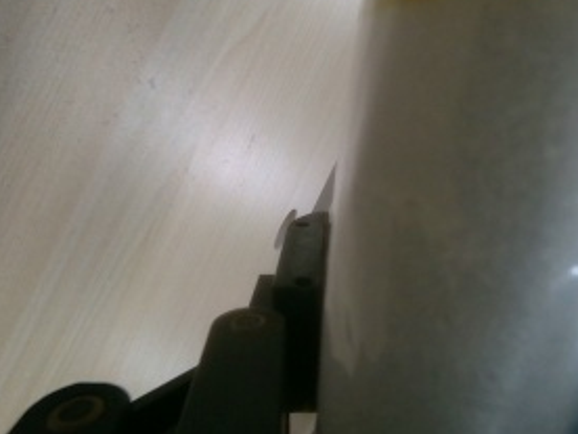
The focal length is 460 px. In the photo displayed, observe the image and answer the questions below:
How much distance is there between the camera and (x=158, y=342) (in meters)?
0.33

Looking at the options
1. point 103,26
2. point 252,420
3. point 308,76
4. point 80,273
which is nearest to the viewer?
point 252,420

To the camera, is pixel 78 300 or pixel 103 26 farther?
pixel 78 300

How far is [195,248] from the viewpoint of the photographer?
315 mm

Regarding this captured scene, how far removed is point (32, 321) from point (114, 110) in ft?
0.31

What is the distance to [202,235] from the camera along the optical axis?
0.32 metres

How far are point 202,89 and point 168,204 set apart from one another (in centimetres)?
6.6

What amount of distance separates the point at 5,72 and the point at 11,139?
2.2 cm

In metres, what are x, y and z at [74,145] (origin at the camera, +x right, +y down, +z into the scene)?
(-0.079, -0.026, 0.177)

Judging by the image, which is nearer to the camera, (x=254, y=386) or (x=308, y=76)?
(x=254, y=386)

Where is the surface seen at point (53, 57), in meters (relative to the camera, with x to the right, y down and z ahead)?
(-0.075, -0.051, 0.153)

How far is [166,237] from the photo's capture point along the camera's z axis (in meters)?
0.27

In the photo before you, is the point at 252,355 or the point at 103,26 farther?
the point at 103,26

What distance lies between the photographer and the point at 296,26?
30.2cm

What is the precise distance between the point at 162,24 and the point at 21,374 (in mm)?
162

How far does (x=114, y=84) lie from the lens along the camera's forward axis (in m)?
0.18

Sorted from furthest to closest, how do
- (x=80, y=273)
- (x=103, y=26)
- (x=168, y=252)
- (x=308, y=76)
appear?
1. (x=308, y=76)
2. (x=168, y=252)
3. (x=80, y=273)
4. (x=103, y=26)

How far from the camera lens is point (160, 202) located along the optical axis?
25.0 centimetres

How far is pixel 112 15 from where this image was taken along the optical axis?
0.17 meters

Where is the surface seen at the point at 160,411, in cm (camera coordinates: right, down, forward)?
(-1.9, 2.8, 6.8)

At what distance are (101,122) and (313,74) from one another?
0.21m

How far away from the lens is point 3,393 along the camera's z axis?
20.4 centimetres

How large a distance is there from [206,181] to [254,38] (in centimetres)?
8.9
